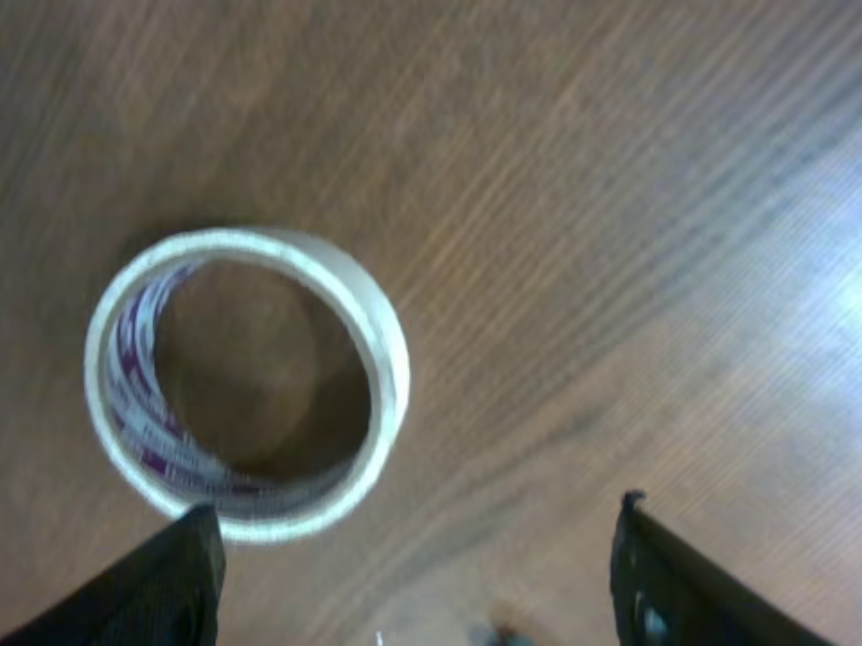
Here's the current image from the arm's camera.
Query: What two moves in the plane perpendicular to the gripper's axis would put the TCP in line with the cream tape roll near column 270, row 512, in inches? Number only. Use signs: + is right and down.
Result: (-1.8, 2.1)
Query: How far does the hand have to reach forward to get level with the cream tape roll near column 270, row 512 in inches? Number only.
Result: 2.5
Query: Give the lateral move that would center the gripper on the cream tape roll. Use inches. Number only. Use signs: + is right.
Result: -1.8
